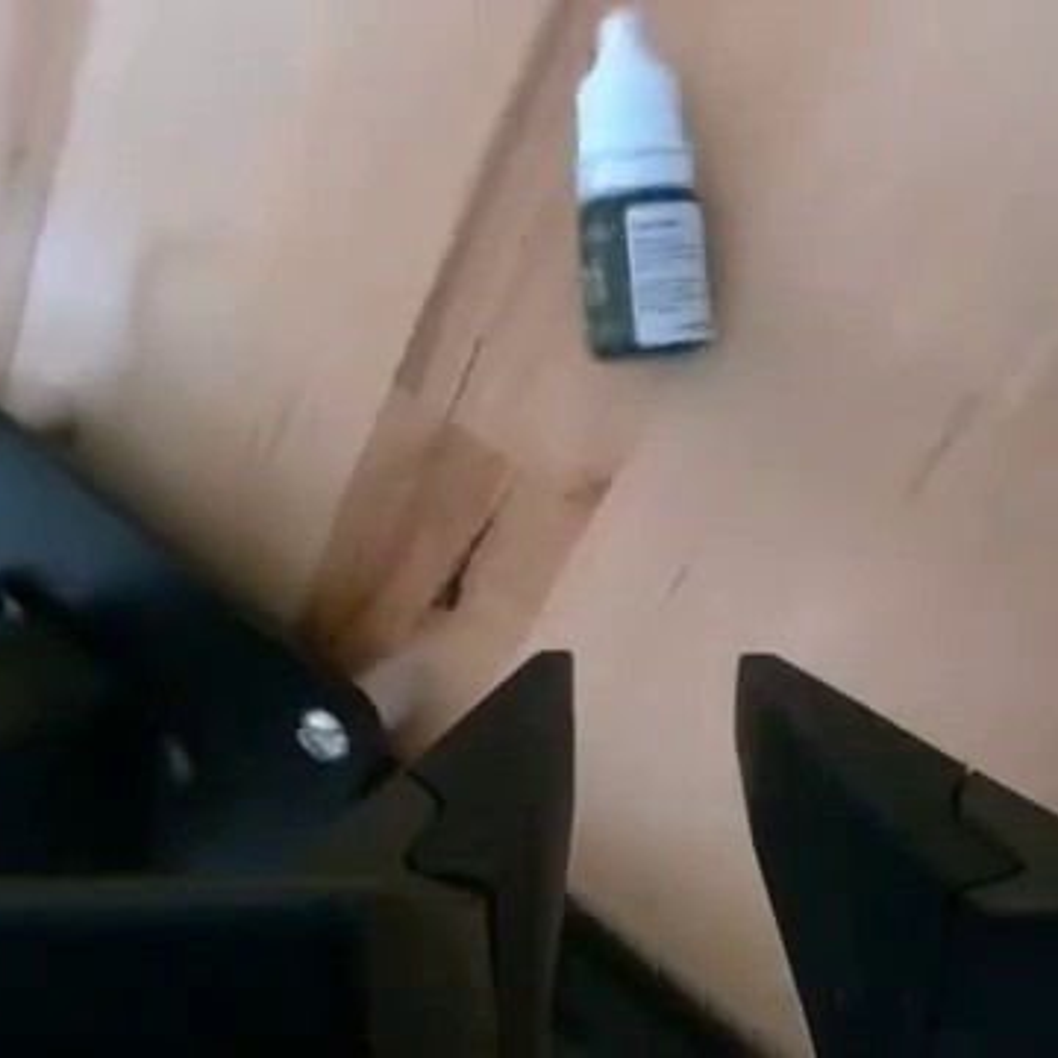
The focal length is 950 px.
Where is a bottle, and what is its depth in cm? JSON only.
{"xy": [645, 189], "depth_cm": 14.6}
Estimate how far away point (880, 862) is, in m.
0.067
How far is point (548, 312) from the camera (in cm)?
16.7
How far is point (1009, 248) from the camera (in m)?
0.136
